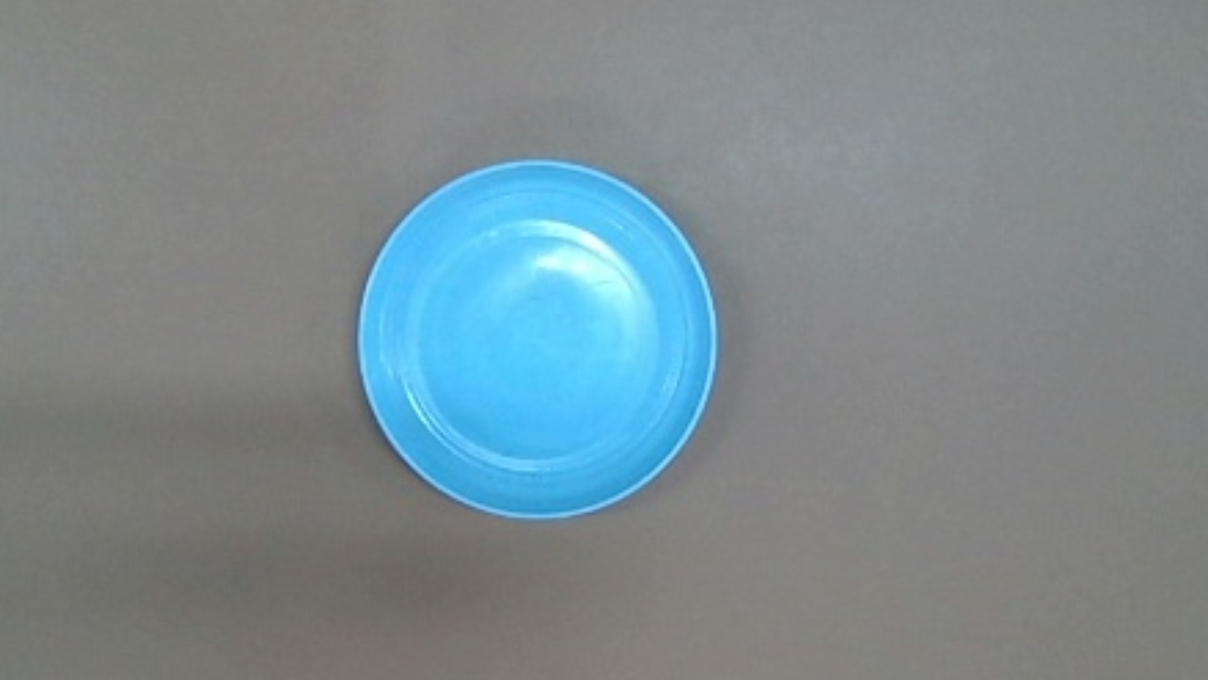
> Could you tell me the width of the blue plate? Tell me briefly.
About 19.8 centimetres.
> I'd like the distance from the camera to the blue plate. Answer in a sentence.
I'd say 60.5 centimetres.
